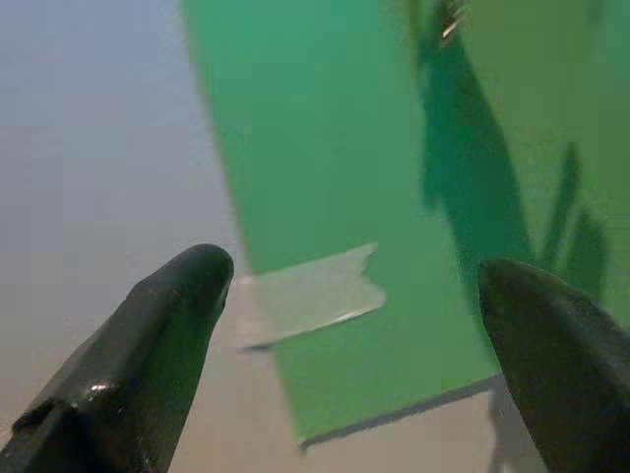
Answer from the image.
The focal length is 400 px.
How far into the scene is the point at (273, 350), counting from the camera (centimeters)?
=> About 24.2 cm
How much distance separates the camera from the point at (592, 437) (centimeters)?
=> About 6.1 cm
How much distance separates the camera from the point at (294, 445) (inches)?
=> About 11.2 in
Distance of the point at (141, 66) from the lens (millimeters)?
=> About 167 mm
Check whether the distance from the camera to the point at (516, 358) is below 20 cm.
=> Yes
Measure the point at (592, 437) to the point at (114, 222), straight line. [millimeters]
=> About 195 mm
